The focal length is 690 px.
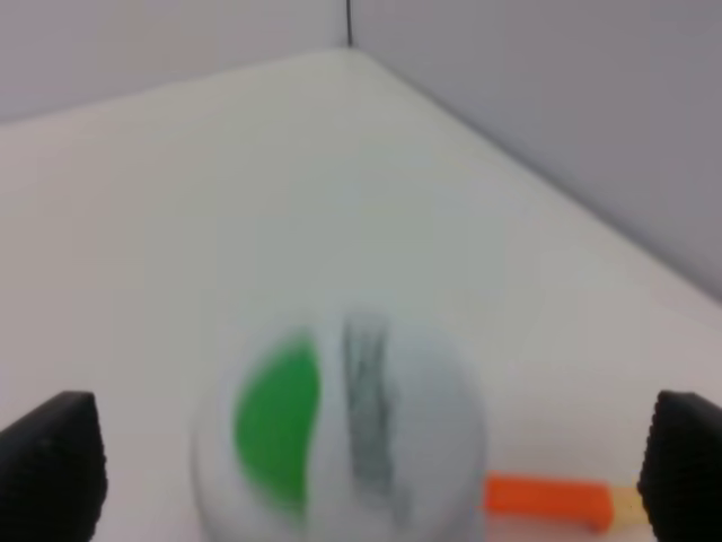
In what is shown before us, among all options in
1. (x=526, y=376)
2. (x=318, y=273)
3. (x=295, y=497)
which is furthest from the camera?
(x=318, y=273)

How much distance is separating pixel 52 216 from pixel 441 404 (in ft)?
0.858

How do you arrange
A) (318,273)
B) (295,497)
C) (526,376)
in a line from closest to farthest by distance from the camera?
(295,497)
(526,376)
(318,273)

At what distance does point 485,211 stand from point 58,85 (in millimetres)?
324

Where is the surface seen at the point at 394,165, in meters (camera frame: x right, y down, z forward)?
(0.020, -0.069, 0.450)

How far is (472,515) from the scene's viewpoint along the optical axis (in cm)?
25.4

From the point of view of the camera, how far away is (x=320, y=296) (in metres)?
0.351

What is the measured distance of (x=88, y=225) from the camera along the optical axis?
402 millimetres

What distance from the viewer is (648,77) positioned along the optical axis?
337 mm

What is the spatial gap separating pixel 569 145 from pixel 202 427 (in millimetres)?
256

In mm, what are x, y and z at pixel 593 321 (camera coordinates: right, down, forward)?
(111, 24, 334)

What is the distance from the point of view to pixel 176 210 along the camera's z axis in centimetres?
41.3

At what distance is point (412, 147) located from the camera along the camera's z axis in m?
0.467

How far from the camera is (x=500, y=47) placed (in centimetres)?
42.6

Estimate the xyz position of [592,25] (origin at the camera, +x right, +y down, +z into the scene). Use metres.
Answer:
(0.118, -0.126, 0.357)

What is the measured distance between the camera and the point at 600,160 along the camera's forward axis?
381 mm

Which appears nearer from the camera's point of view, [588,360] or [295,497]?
[295,497]

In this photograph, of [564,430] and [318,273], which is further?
[318,273]

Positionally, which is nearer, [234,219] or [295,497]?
[295,497]

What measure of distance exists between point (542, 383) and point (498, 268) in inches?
3.17

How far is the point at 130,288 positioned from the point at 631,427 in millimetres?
249

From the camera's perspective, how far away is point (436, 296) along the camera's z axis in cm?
35.0

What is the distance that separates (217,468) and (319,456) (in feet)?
0.134
